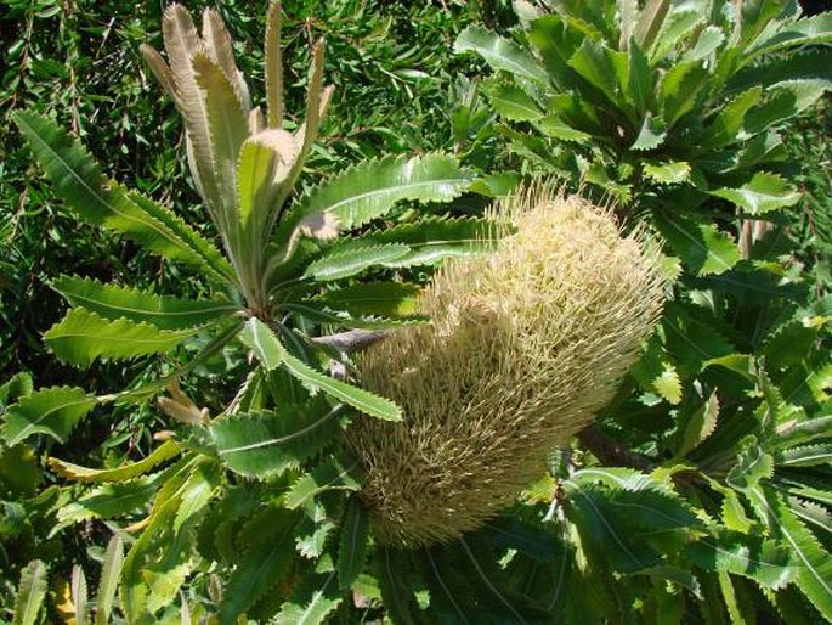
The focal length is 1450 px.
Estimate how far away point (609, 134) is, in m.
0.810
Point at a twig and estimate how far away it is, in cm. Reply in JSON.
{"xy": [352, 339], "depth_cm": 67.4}
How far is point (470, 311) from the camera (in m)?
0.614
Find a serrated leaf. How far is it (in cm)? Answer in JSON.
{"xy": [115, 198], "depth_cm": 62.7}
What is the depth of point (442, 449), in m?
0.610
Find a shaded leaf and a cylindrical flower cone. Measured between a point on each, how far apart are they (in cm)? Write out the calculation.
Shaded leaf: pixel (140, 305), depth ~ 63.5 cm
Cylindrical flower cone: pixel (503, 366), depth ~ 60.7 cm
Offset across the image ~ 15.9 cm
Depth offset = 63.5 - 60.7 = 2.8 cm
Total distance = sqrt(offset across the image**2 + depth offset**2) = sqrt(15.9**2 + 2.8**2) = 16.1 cm
